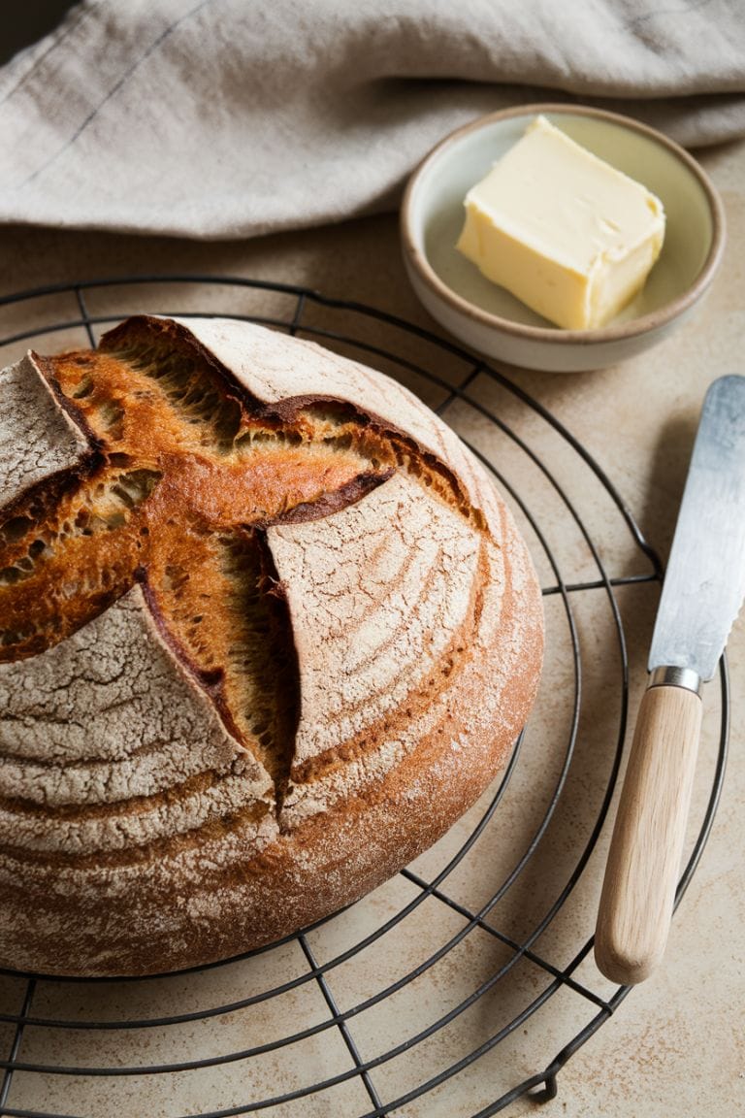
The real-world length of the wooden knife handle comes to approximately 8.9 centimeters.
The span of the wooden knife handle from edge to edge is 2.1 centimeters.
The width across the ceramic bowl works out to 12.1 centimeters.
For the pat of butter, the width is 5.8 centimeters.
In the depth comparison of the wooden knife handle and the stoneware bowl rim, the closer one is the wooden knife handle.
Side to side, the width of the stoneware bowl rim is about 11.6 centimeters.
